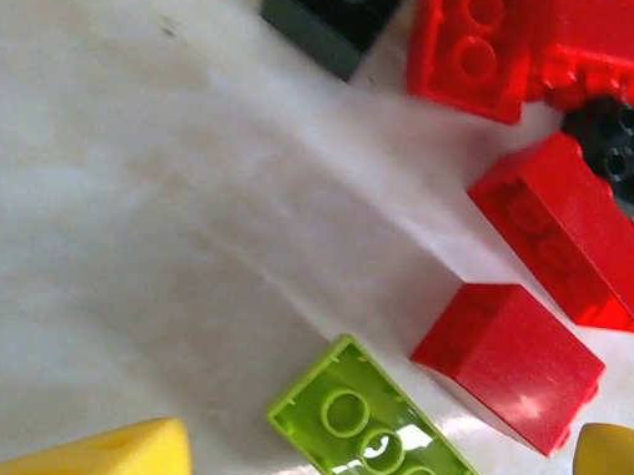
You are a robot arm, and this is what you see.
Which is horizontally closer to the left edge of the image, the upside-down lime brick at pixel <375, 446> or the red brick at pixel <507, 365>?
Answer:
the upside-down lime brick
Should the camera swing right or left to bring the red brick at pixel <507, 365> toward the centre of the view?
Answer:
right
